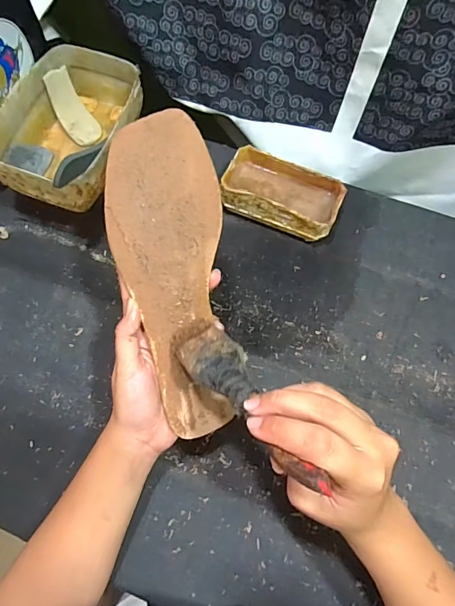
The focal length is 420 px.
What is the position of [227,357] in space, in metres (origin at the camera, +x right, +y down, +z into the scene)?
(-0.001, 0.037, 0.285)

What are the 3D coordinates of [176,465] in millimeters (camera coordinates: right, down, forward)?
(-48, 149, 386)

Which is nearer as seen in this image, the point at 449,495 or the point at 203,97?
the point at 449,495

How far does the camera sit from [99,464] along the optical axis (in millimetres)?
318

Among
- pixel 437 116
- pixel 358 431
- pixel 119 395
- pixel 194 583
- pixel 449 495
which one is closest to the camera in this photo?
pixel 358 431

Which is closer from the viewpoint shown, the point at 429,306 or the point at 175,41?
the point at 429,306

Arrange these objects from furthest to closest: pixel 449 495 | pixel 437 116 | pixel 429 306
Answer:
1. pixel 437 116
2. pixel 429 306
3. pixel 449 495

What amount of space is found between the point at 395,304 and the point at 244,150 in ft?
0.768

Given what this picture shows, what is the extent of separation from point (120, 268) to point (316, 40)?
1.294ft

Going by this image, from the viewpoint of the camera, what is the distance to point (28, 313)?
0.428m

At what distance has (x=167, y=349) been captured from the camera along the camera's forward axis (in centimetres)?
32.4

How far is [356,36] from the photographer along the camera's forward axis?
1.579 feet

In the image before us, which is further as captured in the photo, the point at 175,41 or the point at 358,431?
the point at 175,41

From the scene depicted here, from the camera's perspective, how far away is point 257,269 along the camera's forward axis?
1.588 feet

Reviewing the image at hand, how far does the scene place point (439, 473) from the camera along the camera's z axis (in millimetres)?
397

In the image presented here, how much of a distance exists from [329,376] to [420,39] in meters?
0.364

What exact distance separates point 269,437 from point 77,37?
2.349ft

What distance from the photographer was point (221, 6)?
49.9cm

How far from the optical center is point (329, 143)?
599mm

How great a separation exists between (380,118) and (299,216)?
21.8 cm

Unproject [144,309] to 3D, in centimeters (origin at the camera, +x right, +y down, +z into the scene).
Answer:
(-6.3, 0.5, 31.6)

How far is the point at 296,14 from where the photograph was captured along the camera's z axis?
49.5cm

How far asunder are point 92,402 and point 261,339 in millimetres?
184
